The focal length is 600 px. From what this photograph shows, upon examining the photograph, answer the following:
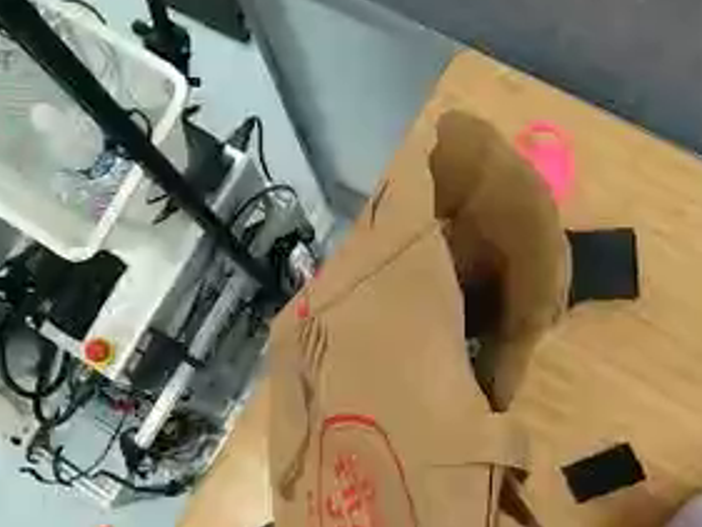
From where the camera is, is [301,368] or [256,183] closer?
[301,368]

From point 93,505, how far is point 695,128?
4.019ft

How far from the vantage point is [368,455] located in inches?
13.21

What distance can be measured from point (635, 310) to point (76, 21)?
0.602 metres

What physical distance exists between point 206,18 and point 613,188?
3.893ft

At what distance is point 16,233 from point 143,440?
0.363 metres

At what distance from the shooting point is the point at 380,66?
2.659 ft

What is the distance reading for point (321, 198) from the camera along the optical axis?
130.4cm

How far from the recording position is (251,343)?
1.031 meters

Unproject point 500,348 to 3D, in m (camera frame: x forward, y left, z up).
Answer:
(0.269, -0.067, -0.038)

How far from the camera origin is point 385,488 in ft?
1.026

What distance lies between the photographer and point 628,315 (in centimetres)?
52.5

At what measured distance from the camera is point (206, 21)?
1.506 metres

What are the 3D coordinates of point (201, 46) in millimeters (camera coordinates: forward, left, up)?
(1506, 335, 465)

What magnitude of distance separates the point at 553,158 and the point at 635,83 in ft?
0.306

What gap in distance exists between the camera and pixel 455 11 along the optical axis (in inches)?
25.52

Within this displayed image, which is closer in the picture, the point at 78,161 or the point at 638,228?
the point at 638,228

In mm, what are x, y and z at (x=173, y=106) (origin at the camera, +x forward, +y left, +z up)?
(613, 165, 139)

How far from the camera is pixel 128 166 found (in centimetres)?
71.1

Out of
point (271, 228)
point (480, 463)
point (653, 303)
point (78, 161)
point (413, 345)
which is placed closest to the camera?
point (480, 463)

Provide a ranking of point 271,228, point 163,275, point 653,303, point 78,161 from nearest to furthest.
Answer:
point 653,303 → point 78,161 → point 163,275 → point 271,228

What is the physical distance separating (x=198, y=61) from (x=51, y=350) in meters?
0.852
